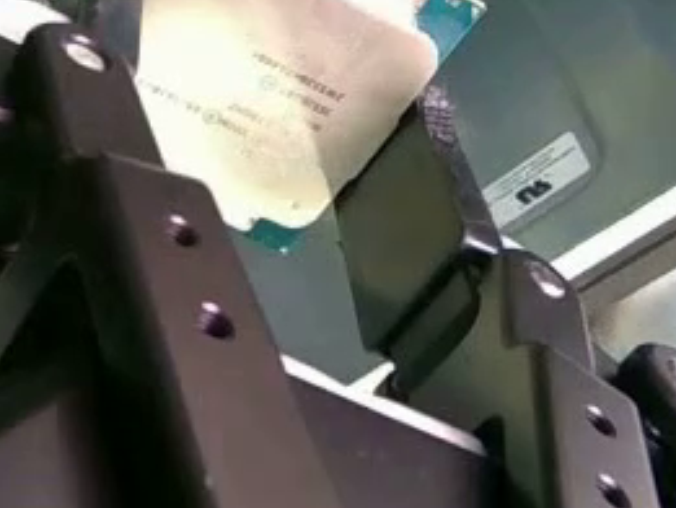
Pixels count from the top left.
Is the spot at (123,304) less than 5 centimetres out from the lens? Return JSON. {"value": false}
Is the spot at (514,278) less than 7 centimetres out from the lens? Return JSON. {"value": false}
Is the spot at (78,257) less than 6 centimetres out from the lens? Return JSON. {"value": false}
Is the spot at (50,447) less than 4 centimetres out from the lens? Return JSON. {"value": false}
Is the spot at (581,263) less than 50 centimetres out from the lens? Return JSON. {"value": true}
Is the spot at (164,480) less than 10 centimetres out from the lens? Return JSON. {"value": true}
